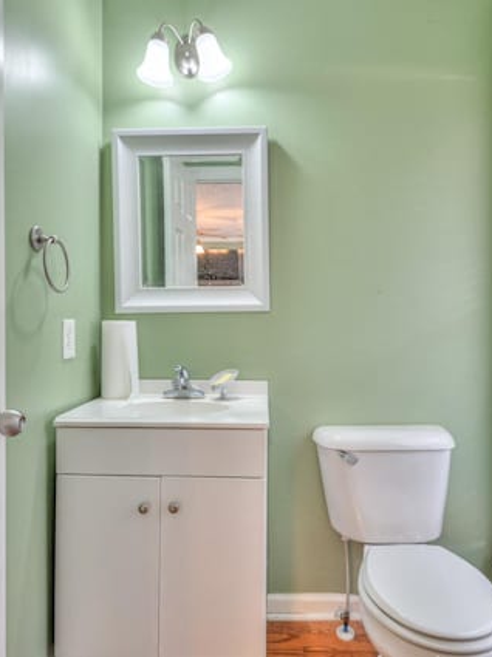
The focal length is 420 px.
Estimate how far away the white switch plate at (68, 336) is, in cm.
129.0
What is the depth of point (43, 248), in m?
1.117
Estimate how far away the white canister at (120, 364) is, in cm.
146.7
